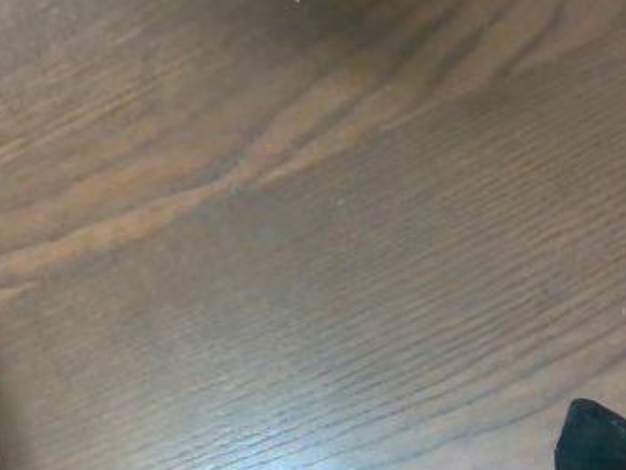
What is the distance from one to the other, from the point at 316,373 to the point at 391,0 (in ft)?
0.691

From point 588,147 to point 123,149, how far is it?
255 mm

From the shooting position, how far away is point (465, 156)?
1.071 feet

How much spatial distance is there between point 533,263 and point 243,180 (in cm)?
16.1

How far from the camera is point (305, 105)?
33.5cm

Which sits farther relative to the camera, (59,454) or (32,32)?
(32,32)

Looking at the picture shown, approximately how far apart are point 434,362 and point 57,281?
0.217 m

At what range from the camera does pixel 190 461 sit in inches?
12.81

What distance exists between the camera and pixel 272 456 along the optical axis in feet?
1.057

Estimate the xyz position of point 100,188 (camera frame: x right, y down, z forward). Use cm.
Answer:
(-12.6, -2.8, 34.1)

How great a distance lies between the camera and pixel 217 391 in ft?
1.072

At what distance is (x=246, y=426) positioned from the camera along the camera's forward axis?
32.4 centimetres

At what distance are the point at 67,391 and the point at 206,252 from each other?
0.115 m

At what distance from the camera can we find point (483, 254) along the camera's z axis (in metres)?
0.322

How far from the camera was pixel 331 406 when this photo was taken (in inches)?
12.66

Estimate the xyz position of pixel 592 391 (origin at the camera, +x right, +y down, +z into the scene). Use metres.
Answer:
(0.140, 0.079, 0.313)

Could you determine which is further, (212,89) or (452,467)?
(212,89)

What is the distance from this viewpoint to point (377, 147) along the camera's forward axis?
33.1 cm

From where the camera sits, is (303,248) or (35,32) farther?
(35,32)

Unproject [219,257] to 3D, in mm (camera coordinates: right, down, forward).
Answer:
(-53, 13, 333)

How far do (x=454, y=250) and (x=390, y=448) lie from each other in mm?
110
